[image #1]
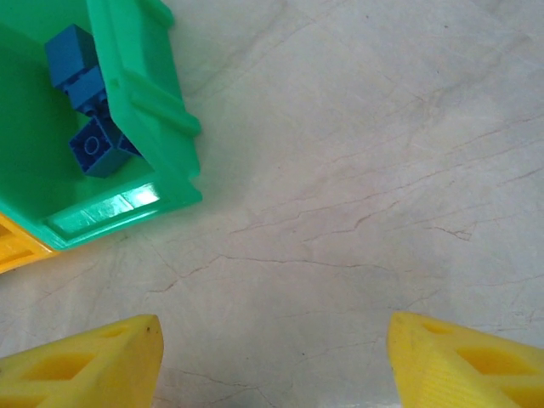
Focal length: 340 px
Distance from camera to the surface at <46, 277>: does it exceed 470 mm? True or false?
False
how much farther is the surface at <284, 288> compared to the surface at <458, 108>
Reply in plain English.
Seen from the camera, the surface at <284, 288> lies further off than the surface at <458, 108> by about 29 mm.
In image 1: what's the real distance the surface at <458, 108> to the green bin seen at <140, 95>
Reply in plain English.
Straight-line distance, the surface at <458, 108> to the green bin seen at <140, 95>: 168 mm.
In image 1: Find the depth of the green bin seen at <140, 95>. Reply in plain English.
The camera sees the green bin seen at <140, 95> at a depth of 172 mm.
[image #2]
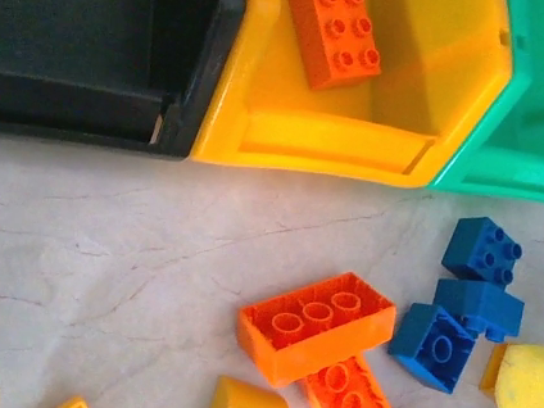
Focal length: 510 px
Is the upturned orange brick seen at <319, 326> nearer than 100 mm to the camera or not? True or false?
False
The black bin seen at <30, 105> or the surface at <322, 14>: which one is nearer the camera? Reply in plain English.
Between the black bin seen at <30, 105> and the surface at <322, 14>, the one more in the foreground is the black bin seen at <30, 105>.
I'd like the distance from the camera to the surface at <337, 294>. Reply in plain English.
The range from the camera to the surface at <337, 294> is 237 mm.
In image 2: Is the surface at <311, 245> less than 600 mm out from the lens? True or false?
True
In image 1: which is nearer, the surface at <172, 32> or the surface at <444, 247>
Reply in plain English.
Out of the surface at <172, 32> and the surface at <444, 247>, closest to the camera is the surface at <444, 247>.
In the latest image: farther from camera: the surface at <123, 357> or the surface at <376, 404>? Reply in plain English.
Between the surface at <123, 357> and the surface at <376, 404>, the more distant from the lens is the surface at <376, 404>.
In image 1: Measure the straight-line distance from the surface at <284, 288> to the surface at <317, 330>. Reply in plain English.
distance from the surface at <284, 288> to the surface at <317, 330> is roughly 31 mm
